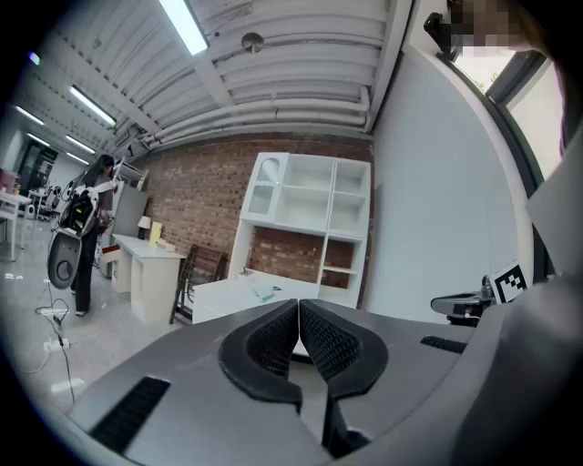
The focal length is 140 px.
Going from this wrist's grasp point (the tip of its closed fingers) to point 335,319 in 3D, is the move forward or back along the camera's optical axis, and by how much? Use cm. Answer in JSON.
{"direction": "back", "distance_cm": 3.6}

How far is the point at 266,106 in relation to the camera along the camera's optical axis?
1.191 metres

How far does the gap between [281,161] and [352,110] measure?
101.2 centimetres

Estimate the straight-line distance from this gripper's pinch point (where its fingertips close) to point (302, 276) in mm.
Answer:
1210

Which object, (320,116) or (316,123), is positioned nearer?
(320,116)

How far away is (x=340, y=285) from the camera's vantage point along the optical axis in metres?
1.213

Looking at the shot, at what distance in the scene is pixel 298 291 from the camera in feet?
3.515

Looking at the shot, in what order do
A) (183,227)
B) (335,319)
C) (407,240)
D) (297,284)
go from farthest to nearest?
(183,227) → (297,284) → (407,240) → (335,319)

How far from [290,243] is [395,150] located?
127.5 cm

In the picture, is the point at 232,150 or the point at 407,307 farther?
the point at 232,150

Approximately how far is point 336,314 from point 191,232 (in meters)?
1.952

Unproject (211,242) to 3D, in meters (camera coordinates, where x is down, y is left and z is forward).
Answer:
(0.118, 0.968, 1.441)

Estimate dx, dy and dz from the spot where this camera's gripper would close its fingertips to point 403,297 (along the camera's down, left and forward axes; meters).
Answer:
(0.333, -0.628, 0.545)

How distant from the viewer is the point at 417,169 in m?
0.658

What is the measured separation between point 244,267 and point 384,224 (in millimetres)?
1330

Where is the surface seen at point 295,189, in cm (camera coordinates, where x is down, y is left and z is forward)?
(-35.6, 0.4, 112.2)

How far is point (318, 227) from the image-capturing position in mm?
1001

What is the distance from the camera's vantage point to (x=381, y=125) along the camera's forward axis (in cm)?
118.4

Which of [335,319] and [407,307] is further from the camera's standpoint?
[407,307]

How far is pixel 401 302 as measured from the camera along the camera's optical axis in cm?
65.4

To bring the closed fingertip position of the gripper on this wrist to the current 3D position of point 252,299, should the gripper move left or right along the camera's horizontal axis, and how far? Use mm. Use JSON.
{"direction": "left", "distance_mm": 262}

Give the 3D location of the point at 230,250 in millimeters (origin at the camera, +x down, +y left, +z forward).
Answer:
(199, 701, 1399)

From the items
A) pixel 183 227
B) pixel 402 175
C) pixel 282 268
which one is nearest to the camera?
pixel 402 175

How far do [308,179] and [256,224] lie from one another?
67.6 cm

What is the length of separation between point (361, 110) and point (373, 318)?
5.613 ft

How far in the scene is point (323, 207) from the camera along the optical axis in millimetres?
1272

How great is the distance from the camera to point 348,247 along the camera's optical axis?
1.255 metres
